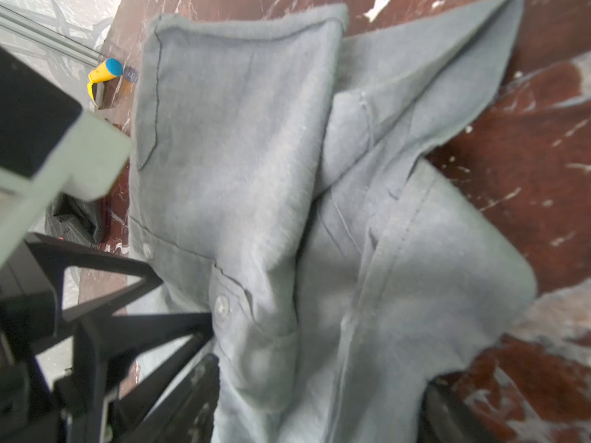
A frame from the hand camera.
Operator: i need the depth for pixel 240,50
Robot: around 12.9 cm
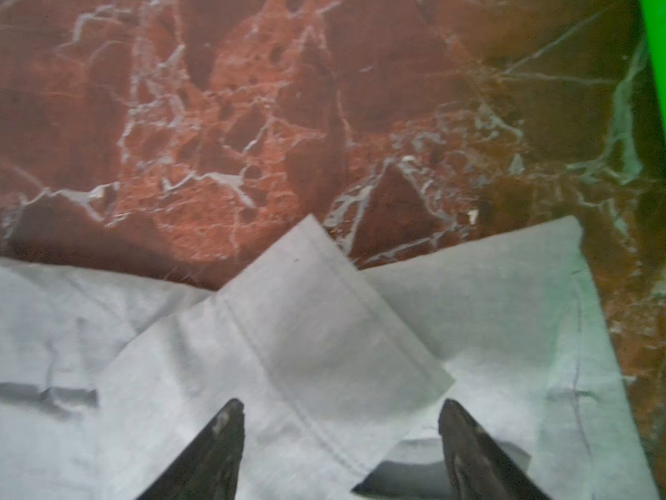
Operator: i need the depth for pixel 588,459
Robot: around 12.6 cm
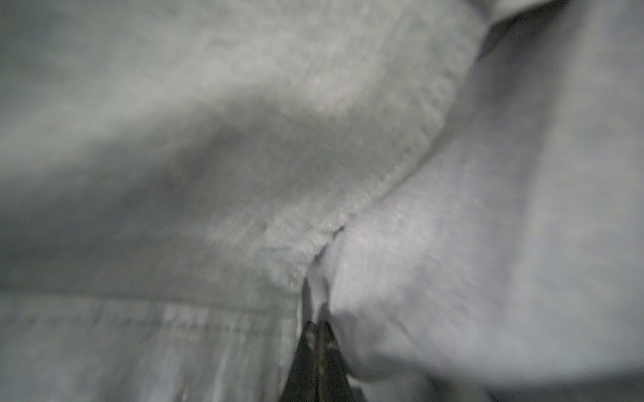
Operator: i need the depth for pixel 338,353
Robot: around 7.4 cm
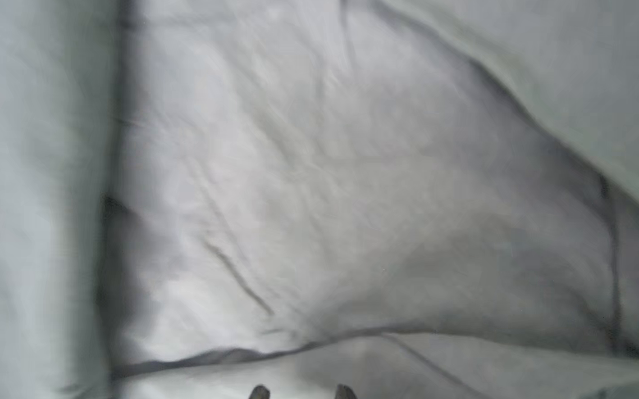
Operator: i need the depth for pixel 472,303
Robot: around 9.8 cm
